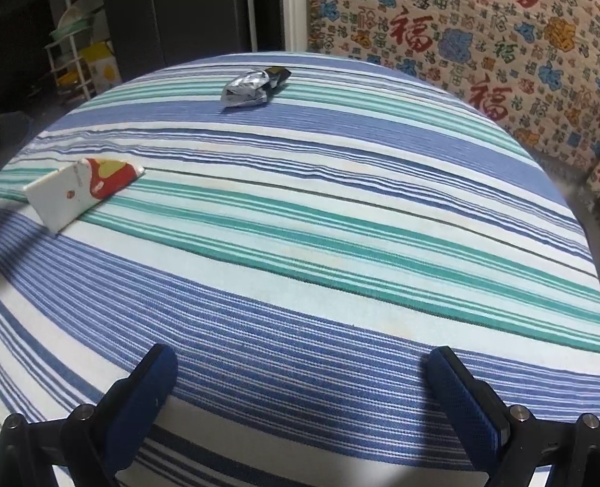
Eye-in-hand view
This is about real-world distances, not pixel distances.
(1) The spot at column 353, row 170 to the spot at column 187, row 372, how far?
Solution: 13.6 cm
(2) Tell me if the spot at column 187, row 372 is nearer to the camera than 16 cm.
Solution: Yes
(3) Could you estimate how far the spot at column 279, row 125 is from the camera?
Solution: 20.7 cm
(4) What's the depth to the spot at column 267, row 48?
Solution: 75.2 cm
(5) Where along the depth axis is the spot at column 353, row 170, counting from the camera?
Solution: 16.8 cm
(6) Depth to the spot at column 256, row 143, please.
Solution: 19.0 cm
